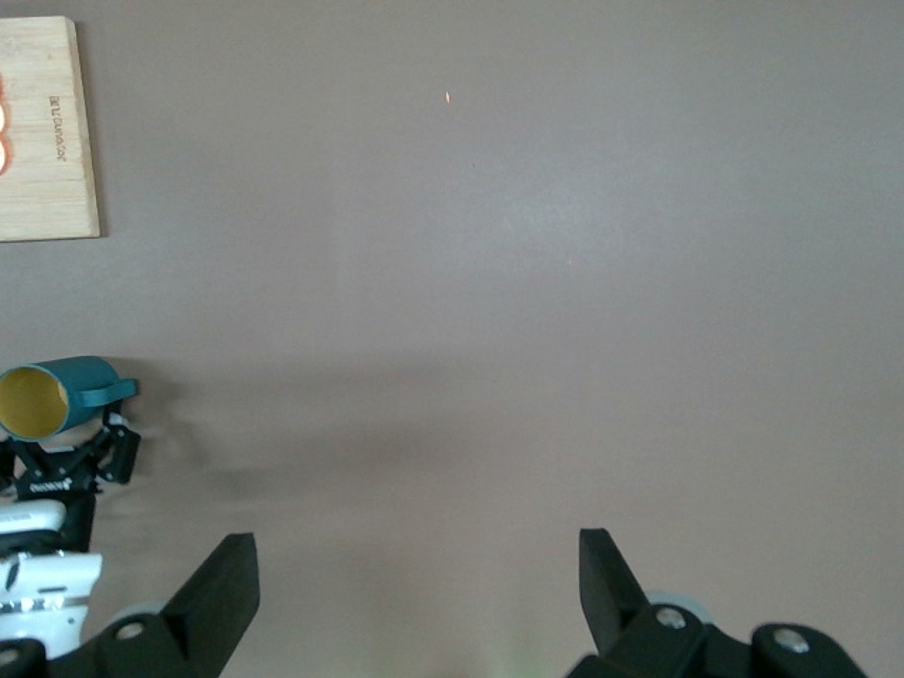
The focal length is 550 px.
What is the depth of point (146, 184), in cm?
62.7
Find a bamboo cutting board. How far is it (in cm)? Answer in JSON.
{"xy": [48, 204], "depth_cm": 61.7}
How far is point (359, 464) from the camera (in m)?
0.663
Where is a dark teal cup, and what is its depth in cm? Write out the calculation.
Pixel: (51, 396)
Endpoints: (61, 358), (71, 427)
Apparent size = sqrt((71 - 61)**2 + (427 - 358)**2) = 70 px
Real size ~ 7.7 cm
Depth = focal length * real size / apparent size = 550 * 7.7 / 70 = 60.5 cm
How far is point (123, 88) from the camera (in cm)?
61.4
